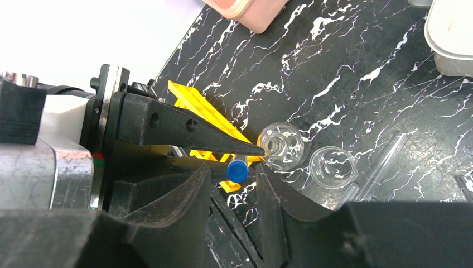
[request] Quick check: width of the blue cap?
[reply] roughly 1.7 centimeters
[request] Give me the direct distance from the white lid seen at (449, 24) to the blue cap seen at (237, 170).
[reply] roughly 22.3 centimeters
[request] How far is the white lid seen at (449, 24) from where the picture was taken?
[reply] roughly 20.8 centimeters
